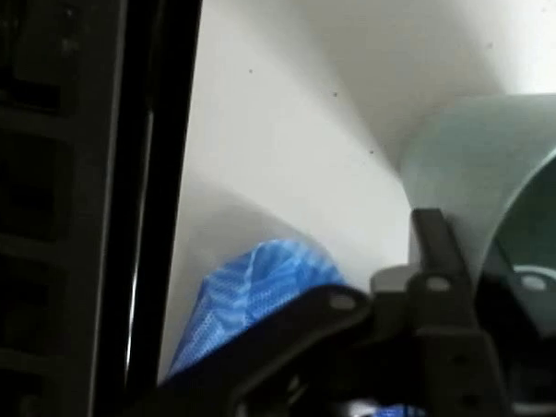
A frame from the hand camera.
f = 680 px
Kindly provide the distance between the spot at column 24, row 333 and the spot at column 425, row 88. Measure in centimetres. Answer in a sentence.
The spot at column 24, row 333 and the spot at column 425, row 88 sit about 21.9 cm from each other.
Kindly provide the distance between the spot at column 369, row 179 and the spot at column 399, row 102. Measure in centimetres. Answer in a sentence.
The spot at column 369, row 179 and the spot at column 399, row 102 sit about 3.5 cm from each other.
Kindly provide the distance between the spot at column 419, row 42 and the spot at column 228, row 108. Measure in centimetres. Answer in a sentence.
The spot at column 419, row 42 and the spot at column 228, row 108 sit about 8.4 cm from each other.
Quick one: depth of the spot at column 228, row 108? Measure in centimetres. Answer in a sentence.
The scene depth at the spot at column 228, row 108 is 28.6 cm.
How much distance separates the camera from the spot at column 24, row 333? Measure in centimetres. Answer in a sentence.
The spot at column 24, row 333 is at a depth of 33.4 cm.
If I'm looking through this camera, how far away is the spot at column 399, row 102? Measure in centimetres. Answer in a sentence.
The depth of the spot at column 399, row 102 is 27.1 cm.
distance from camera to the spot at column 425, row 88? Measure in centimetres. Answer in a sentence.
The range from the camera to the spot at column 425, row 88 is 26.8 cm.
